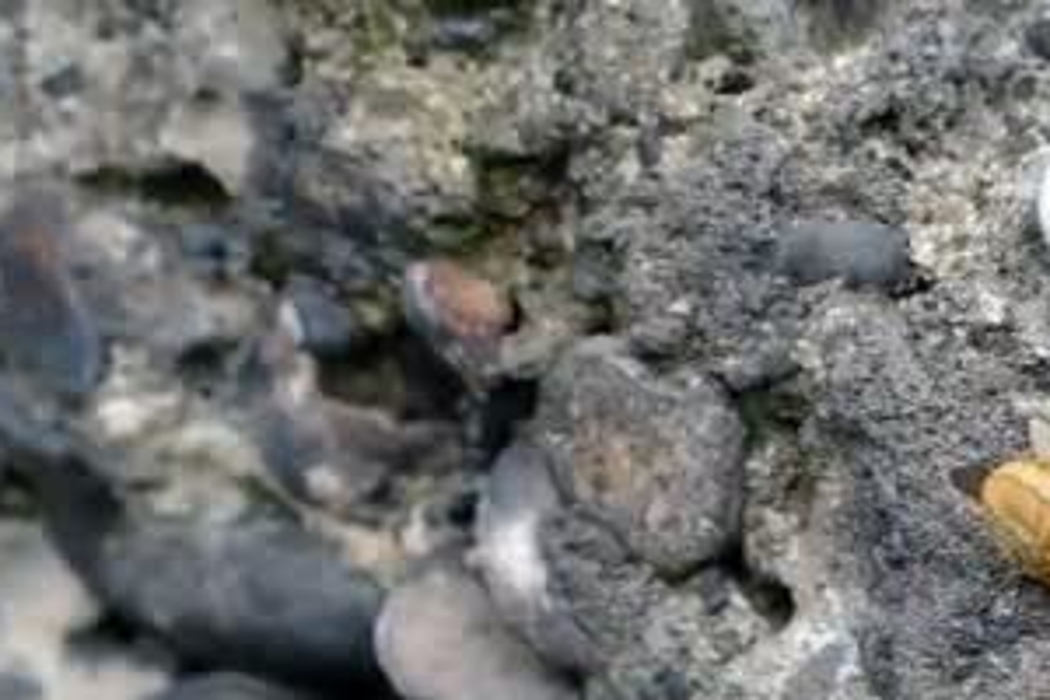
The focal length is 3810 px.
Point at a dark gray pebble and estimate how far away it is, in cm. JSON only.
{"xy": [225, 589], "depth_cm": 26.8}
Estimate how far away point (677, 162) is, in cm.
23.6
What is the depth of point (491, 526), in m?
0.256
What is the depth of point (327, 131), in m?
0.250
